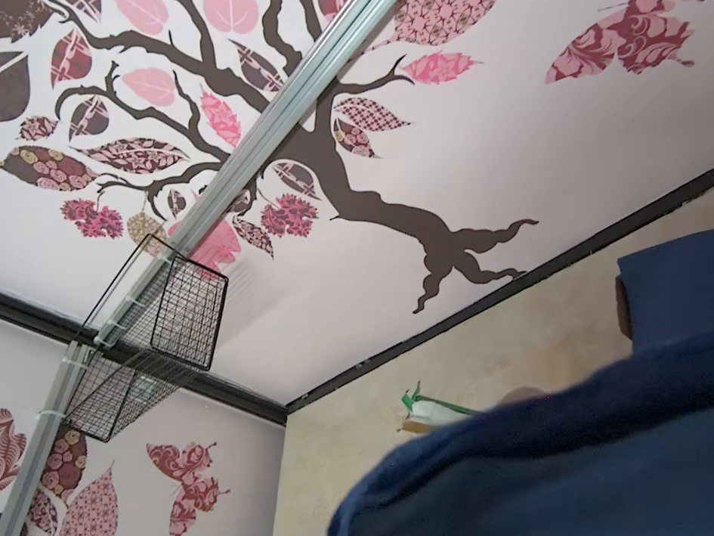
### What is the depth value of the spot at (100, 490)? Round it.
86 centimeters.

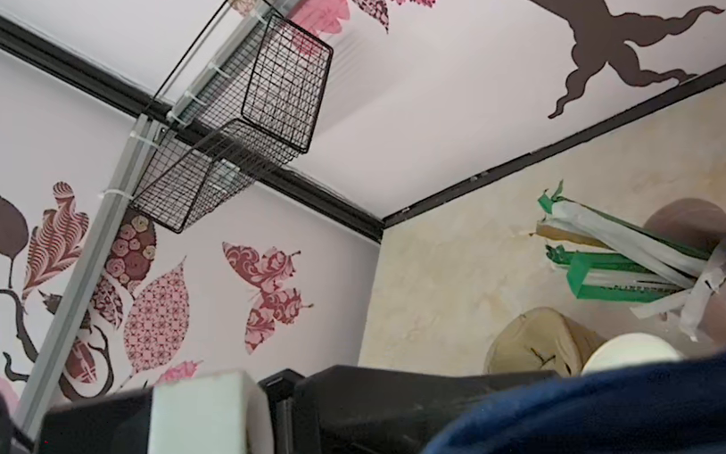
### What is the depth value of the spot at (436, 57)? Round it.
78 centimeters.

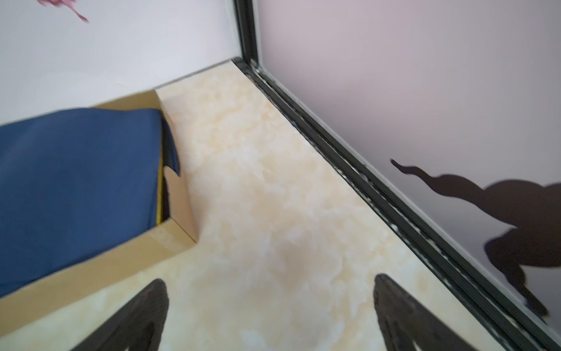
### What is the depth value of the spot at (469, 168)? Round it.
22 centimeters.

